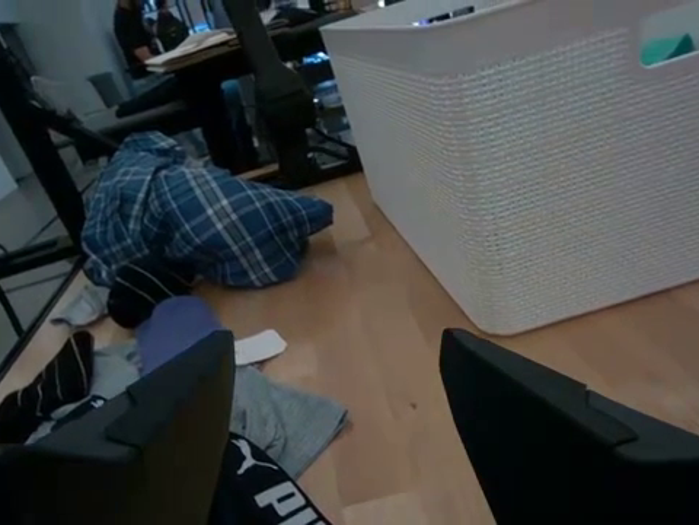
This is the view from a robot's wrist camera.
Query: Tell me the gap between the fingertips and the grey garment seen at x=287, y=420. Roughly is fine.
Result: Approx. 24cm
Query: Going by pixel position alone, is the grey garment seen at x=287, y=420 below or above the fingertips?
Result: Below
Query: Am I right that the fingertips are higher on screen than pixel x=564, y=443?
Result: Yes
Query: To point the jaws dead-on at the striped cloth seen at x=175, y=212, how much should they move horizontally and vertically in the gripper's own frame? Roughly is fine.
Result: Left 14cm, then down 8cm
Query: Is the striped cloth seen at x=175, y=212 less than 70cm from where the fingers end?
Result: Yes
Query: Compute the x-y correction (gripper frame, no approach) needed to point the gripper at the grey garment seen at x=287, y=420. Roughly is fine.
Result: Left 1cm, then down 16cm
